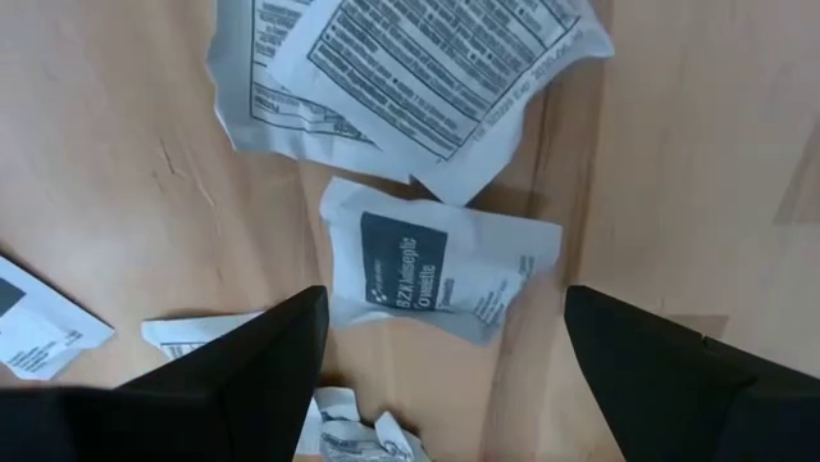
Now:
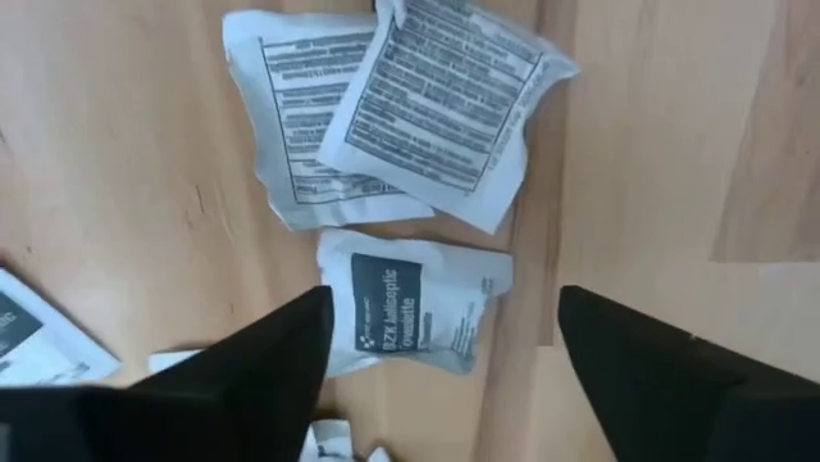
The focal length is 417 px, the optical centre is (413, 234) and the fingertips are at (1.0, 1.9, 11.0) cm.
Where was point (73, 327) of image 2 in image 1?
[57, 295]
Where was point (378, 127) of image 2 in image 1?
[353, 52]
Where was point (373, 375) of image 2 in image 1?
[381, 338]
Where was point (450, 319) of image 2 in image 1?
[476, 290]
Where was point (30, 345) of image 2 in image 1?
[16, 314]
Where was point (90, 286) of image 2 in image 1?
[65, 251]
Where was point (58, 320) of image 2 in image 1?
[39, 288]
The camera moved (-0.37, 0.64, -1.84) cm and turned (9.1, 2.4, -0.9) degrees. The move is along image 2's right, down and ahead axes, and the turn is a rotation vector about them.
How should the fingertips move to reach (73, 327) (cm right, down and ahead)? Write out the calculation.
Same point in image 1: (57, 295)
Lens distortion: small
Without the rotation = (57, 295) rotated by (-9.1, -2.4, 0.9) degrees = (10, 362)
Disparity in x = 10 - 73 = -63 px
Pixels from centre = 10 - 413 = -403 px
Depth = (focal length * move right - pixels from centre * move ahead) / disparity = (417 * (-0.37) - (-403) * (-1.84)) / (-63) = (-154.29 - 741.52) / (-63) = -895.81 / (-63) = 14.2 cm
Right of the camera ~ -11.8 cm
Down from the camera ~ 3.2 cm
From the fingertips = (right, down, depth) - fingertips = (-11.8, 3.2, 14.2) - (1.0, 1.9, 11.0) = (-12.8, 1.3, 3.2) cm
Is that point where the fingertips would close? no
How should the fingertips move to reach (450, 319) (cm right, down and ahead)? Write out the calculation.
Same point in image 1: (476, 290)
Lens distortion: small
Without the rotation = (476, 290) rotated by (-9.1, -2.4, 0.9) degrees = (459, 360)
Disparity in y = 360 - 319 = 41 px
Pixels from centre = 360 - 234 = 126 px
Depth = (focal length * move down - pixels from centre * move ahead) / disparity = (417 * 0.64 - 126 * (-1.84)) / 41 = (266.88 - (-231.84)) / 41 = 498.72 / 41 = 12.2 cm
Right of the camera = (x - centre x) * depth / focal length = (450 - 413) * 12.2 / 417 = 1.1 cm
Down from the camera = (y - centre y) * depth / focal length = (319 - 234) * 12.2 / 417 = 2.5 cm
From the fingertips = (right, down, depth) - fingertips = (1.1, 2.5, 12.2) - (1.0, 1.9, 11.0) = (0.1, 0.6, 1.2) cm
Is that point where the fingertips would close? maybe
